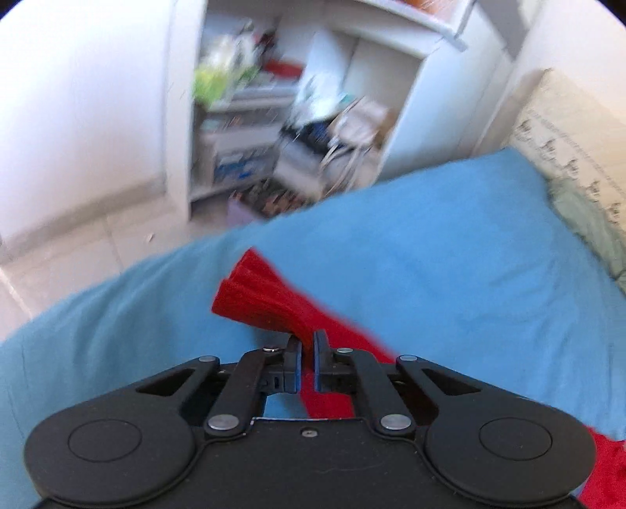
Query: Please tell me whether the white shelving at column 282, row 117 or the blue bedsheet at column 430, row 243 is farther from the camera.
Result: The white shelving.
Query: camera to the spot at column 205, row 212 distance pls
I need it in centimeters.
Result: 88.6 centimeters or so.
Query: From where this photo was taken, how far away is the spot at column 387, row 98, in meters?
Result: It's about 0.711 meters away.
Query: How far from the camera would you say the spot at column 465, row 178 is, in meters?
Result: About 0.541 meters.
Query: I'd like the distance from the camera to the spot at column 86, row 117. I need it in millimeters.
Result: Looks like 519 millimeters.
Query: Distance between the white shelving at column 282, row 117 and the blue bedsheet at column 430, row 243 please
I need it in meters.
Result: It comes to 0.667 meters.
